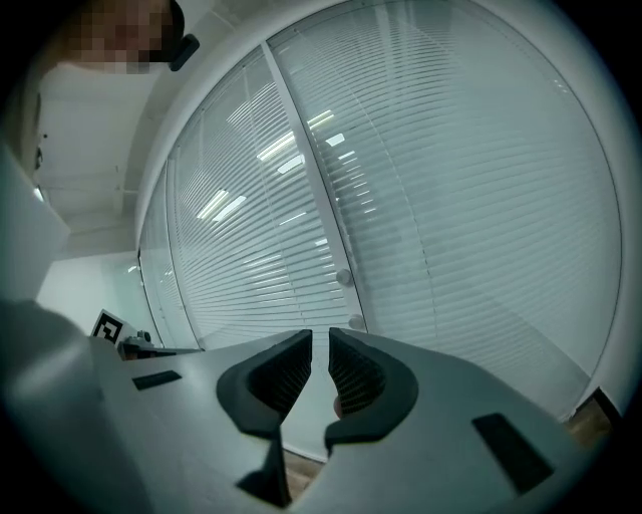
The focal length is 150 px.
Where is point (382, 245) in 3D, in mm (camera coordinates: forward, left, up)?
(316, -138, 21)

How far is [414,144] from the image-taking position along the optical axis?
0.852 ft

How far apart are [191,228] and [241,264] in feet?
1.620

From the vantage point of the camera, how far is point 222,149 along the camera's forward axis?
0.521m

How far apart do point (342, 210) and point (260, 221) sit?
0.266 metres

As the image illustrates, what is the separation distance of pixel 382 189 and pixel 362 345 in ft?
1.050

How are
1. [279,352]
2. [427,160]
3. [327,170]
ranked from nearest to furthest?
[279,352], [427,160], [327,170]

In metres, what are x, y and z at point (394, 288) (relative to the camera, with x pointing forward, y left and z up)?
(0.313, -0.167, -0.074)

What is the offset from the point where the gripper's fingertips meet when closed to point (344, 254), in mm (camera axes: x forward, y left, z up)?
(231, -63, 55)

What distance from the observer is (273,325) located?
0.476 metres

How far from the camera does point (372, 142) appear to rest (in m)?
0.296

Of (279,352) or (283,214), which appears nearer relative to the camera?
(279,352)

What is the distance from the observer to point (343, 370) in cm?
8.2

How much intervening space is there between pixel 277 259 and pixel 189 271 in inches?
28.59

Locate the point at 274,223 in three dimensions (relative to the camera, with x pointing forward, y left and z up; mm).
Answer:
(432, 134, 94)

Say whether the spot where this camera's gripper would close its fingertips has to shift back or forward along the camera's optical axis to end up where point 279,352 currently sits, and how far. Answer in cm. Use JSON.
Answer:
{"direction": "back", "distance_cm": 3.5}

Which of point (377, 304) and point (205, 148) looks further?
point (205, 148)

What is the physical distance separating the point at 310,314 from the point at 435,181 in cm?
45.3

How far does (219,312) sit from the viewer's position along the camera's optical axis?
623 millimetres

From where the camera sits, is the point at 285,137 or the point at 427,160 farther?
the point at 285,137

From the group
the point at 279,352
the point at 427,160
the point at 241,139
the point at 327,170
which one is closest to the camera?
the point at 279,352

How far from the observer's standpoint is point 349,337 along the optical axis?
8.8 cm

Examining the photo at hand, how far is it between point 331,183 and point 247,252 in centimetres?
35.5

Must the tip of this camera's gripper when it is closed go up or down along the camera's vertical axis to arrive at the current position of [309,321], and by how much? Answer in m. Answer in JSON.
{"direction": "down", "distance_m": 0.140}

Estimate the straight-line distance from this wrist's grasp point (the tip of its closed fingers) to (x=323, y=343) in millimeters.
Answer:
362

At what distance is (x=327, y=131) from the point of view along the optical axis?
33.3cm

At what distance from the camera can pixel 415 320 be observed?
296 mm
